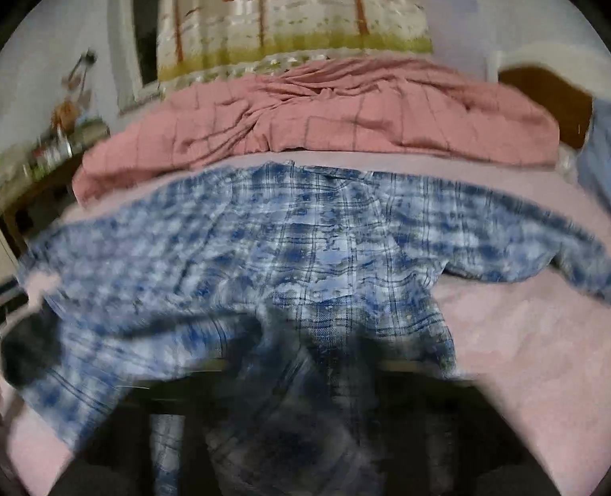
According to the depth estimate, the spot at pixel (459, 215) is 30 cm from the camera.
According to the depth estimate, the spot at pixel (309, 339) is 18 cm from the camera.
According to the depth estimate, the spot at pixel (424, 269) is 22 cm from the camera.
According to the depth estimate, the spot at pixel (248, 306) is 22 cm from the camera.
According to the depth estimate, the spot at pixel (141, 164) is 56 cm from the camera.
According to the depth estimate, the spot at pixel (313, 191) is 39 cm from the camera.
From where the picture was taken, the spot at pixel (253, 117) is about 63 cm away.
